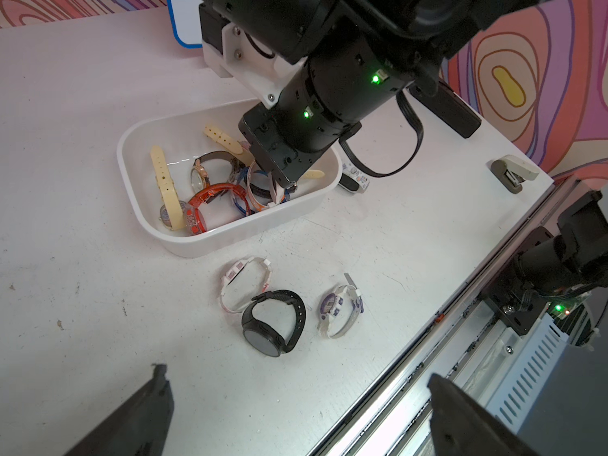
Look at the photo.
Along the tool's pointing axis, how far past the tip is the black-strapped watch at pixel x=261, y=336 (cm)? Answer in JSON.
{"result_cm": 12.8}
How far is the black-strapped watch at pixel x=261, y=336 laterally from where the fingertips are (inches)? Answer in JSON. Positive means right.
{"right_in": -1.3}
